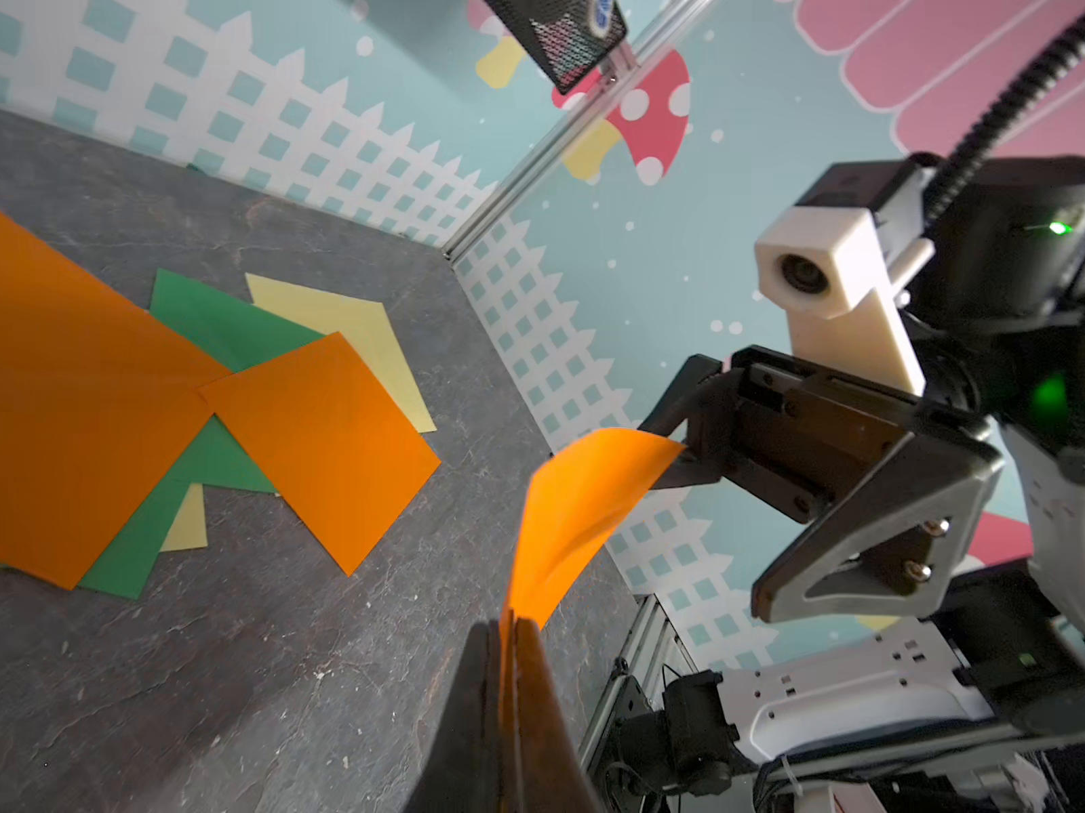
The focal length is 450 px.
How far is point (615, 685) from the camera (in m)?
0.58
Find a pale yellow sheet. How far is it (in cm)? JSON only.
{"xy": [352, 317], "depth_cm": 57.1}
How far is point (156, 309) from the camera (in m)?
0.38
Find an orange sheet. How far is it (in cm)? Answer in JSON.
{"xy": [308, 410], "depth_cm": 44.4}
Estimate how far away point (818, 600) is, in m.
0.17
